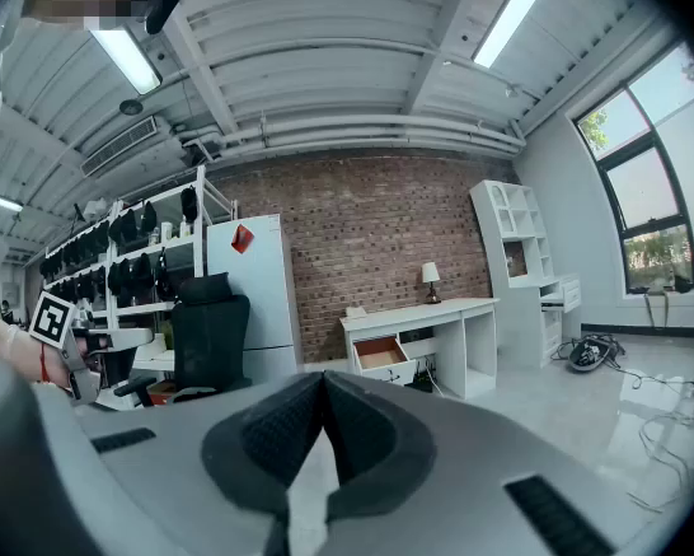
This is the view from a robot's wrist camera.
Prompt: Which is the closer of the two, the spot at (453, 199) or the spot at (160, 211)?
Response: The closer one is the spot at (160, 211).

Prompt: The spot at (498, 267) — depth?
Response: Estimated at 1.76 m.

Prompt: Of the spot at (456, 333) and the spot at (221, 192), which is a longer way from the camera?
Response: I'd go with the spot at (221, 192).

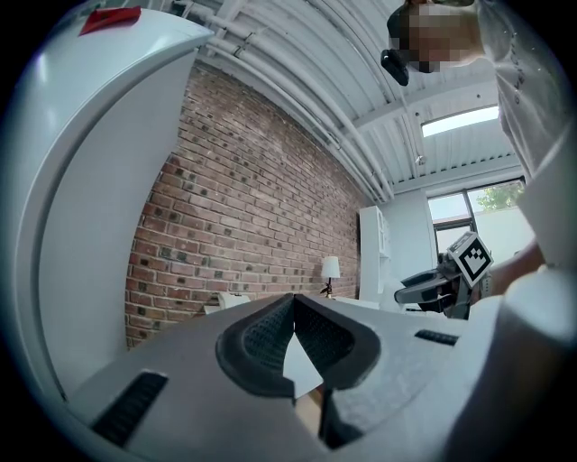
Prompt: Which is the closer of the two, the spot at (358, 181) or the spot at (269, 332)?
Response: The closer one is the spot at (269, 332).

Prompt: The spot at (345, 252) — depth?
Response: Estimated at 1.53 m.

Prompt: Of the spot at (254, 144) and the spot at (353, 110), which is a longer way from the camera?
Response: I'd go with the spot at (353, 110).

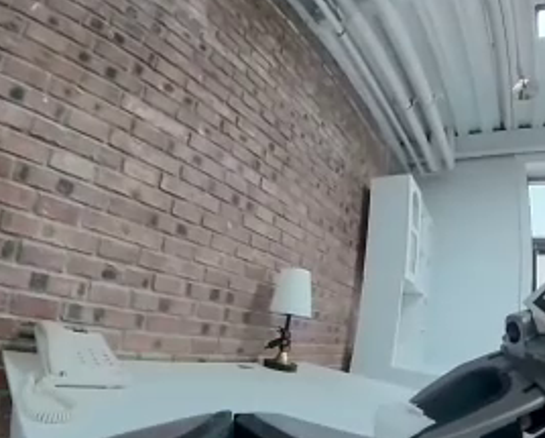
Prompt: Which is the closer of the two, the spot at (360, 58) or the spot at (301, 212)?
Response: The closer one is the spot at (301, 212).

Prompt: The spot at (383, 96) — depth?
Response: Estimated at 2.07 m.

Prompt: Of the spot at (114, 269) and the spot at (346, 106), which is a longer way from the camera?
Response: I'd go with the spot at (346, 106).

